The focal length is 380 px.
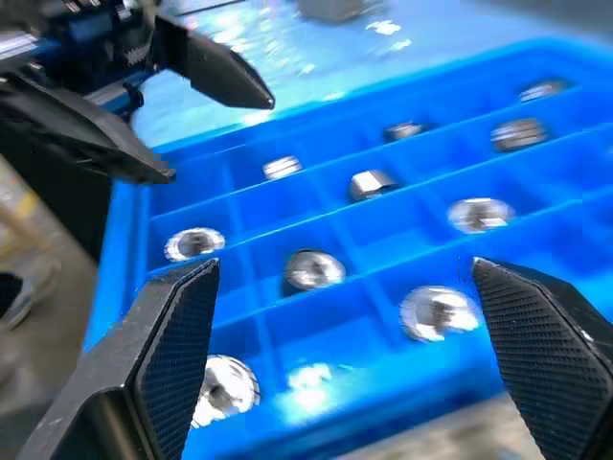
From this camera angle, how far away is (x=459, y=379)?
0.13m

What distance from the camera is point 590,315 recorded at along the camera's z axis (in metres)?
0.07

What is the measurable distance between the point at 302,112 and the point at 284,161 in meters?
0.04

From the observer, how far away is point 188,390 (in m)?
0.08

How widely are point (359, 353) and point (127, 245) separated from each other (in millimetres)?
133

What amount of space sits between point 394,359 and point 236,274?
0.372ft

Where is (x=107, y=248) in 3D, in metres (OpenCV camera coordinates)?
(-0.103, 0.008, 0.202)

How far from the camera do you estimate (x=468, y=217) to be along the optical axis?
8.48 inches

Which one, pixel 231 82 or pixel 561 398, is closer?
pixel 561 398

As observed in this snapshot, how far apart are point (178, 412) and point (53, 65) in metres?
0.15

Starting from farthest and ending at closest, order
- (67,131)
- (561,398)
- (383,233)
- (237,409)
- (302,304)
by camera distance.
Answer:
(383,233) > (302,304) > (237,409) > (67,131) > (561,398)

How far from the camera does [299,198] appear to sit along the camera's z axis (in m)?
0.26

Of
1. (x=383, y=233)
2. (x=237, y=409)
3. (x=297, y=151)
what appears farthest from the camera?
(x=297, y=151)

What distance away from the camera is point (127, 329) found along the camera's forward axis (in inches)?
2.65

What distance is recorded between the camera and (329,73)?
1.577ft

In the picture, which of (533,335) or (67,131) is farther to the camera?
(67,131)

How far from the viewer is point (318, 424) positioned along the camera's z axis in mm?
122

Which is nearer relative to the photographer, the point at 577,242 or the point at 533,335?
the point at 533,335

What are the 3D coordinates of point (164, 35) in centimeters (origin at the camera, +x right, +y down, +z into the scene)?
(-6.7, -9.7, 18.5)

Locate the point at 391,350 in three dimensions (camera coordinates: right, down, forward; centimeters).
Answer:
(4.3, 5.5, 17.6)

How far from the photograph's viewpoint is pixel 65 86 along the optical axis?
0.535ft

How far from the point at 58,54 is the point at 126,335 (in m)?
0.14

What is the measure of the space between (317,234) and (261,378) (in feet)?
0.28
